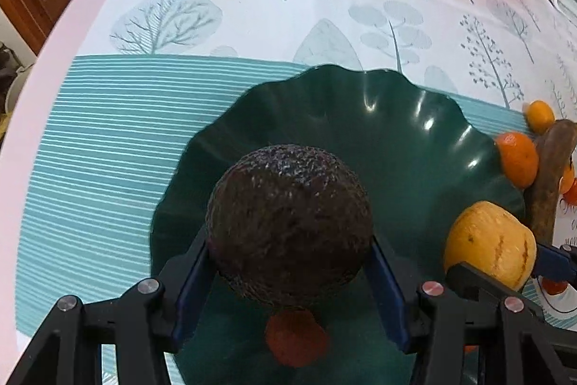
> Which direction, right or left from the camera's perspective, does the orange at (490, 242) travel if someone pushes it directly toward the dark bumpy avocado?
left
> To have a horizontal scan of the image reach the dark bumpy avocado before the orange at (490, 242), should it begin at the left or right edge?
left
